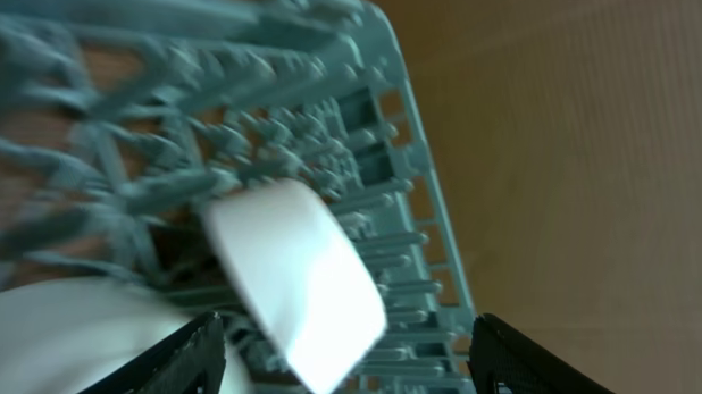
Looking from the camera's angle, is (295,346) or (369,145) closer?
(295,346)

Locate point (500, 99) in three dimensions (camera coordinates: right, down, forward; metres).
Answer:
(0.187, -0.122, 0.463)

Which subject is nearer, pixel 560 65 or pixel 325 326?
pixel 325 326

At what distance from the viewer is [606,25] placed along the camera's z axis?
0.398 metres

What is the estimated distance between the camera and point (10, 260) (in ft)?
0.520

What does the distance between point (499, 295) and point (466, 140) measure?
225 mm

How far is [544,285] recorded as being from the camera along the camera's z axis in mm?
491

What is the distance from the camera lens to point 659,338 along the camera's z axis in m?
0.445

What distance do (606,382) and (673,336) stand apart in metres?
0.102

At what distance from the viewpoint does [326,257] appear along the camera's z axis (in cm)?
16.9

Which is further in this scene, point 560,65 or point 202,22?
point 560,65

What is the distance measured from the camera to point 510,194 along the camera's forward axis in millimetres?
484

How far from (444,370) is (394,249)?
16.2 centimetres

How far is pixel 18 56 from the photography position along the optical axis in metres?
0.154

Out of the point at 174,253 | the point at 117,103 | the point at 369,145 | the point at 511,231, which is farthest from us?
the point at 511,231

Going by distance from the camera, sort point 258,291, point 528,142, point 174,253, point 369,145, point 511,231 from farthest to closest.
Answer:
point 511,231 → point 528,142 → point 369,145 → point 174,253 → point 258,291

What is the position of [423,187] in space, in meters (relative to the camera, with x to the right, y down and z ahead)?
(0.079, -0.010, 0.408)

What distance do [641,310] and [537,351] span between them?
0.501 meters

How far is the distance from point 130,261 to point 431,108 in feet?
1.357

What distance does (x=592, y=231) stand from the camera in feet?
1.477

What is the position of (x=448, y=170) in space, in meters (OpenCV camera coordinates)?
(0.135, -0.036, 0.514)

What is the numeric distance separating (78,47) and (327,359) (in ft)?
0.654

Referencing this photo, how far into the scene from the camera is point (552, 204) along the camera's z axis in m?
0.463
